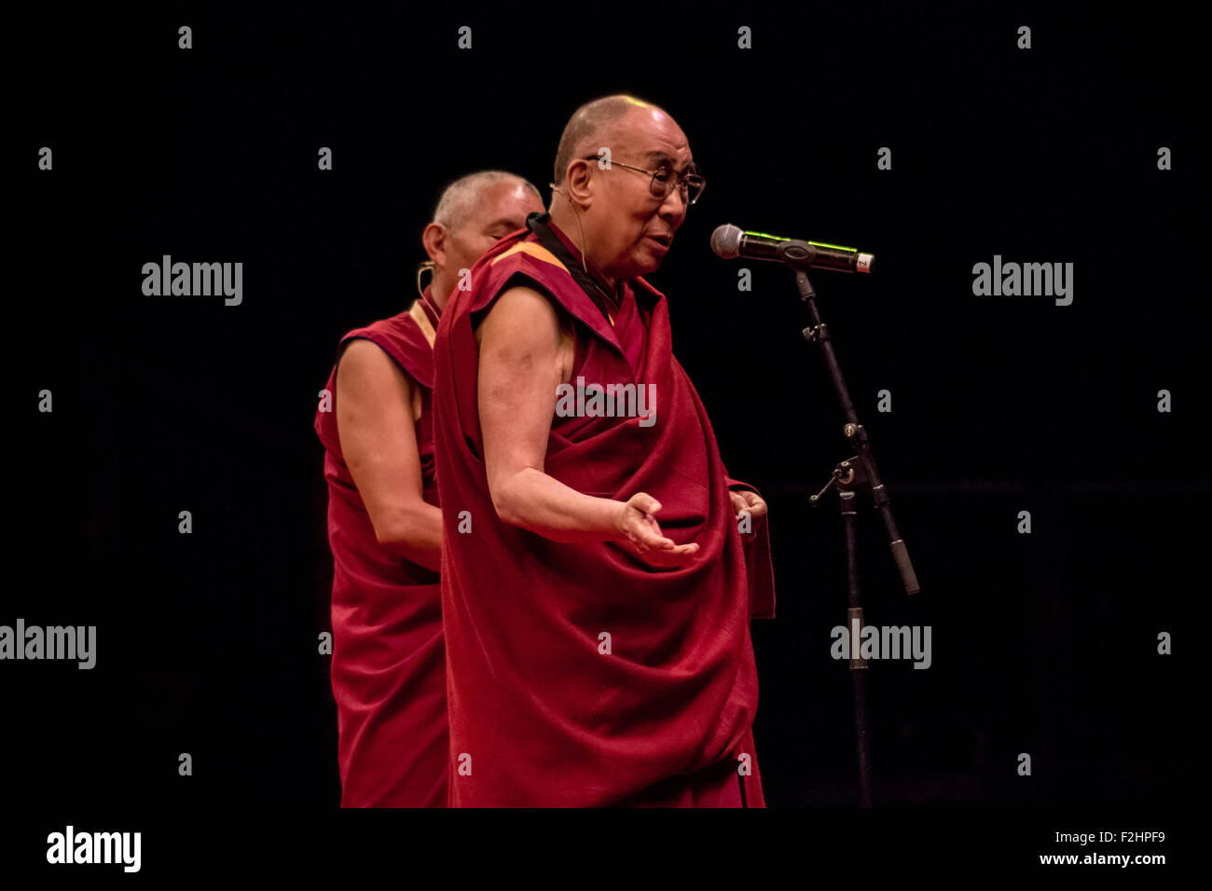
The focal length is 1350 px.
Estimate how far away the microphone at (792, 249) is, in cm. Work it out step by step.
Edge pixels: (711, 239), (875, 260)
Actual size across the line of sight ≈ 27.0 cm
Apparent size = √((875 − 711)² + (260 − 239)²) = 165 px
Distance from the camera = focal length × actual size ÷ apparent size = 1350 × 27.0 ÷ 165 = 220.9 cm
